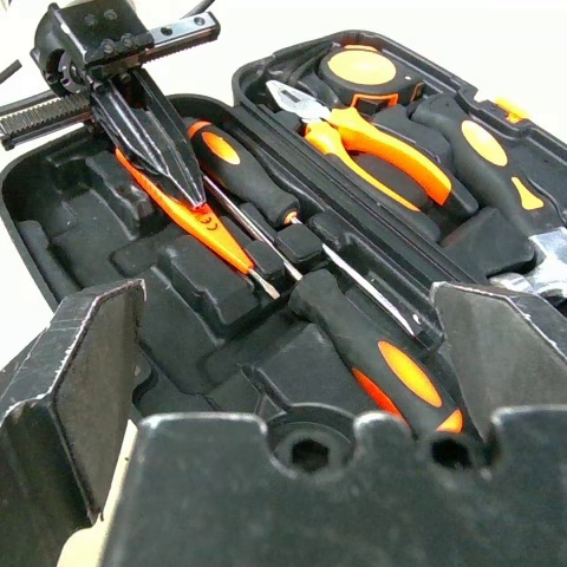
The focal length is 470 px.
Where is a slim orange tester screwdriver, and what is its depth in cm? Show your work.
Location: (212, 236)
Opposite edges: (190, 233), (210, 207)
Apparent size = sqrt((210 - 190)^2 + (233 - 207)^2) = 33 px
True size ≈ 1.6 cm
Depth = focal length * true size / apparent size = 470 * 1.6 / 33 = 22.8 cm
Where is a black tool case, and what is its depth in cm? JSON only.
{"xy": [64, 253], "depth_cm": 22.2}
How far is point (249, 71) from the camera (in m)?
0.30
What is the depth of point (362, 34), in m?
0.33
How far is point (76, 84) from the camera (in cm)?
22.2
